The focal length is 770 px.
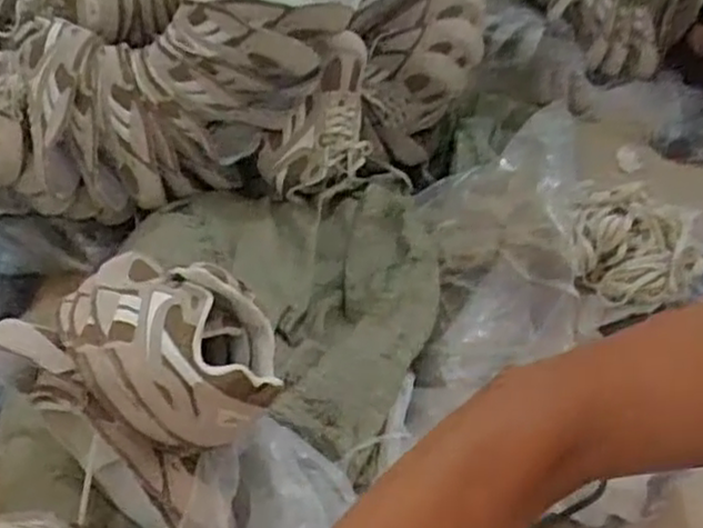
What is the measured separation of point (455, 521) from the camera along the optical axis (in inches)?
12.20

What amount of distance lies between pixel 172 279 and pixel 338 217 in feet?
1.27

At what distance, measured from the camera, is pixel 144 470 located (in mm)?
688

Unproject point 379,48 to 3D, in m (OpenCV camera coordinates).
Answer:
(0.047, -0.378, 1.356)

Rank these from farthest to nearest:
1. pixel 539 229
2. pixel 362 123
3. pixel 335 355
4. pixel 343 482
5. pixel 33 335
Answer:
pixel 362 123, pixel 539 229, pixel 335 355, pixel 343 482, pixel 33 335

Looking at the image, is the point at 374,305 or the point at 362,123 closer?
the point at 374,305

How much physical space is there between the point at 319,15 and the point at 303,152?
204 millimetres

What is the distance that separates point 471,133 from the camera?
4.623ft

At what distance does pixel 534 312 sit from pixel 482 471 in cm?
63.1

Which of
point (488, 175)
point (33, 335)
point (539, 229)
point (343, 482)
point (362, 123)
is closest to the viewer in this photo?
point (33, 335)

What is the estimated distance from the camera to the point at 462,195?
3.611 feet

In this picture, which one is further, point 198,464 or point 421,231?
point 421,231

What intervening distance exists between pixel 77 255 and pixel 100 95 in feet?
0.90

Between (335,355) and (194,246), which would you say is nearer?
(335,355)

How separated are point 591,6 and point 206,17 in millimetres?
1145

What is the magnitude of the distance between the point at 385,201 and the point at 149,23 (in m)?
0.45

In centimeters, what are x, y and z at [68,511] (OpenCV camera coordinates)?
(-29.7, 26.1, 78.1)

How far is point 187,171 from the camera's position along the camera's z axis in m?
1.12

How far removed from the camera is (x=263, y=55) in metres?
1.01

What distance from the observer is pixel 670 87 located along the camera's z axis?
5.500 ft

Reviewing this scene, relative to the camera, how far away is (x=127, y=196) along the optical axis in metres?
1.09

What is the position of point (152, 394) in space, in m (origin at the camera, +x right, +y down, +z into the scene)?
(-0.172, 0.113, 0.651)

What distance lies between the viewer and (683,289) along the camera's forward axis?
0.94 meters
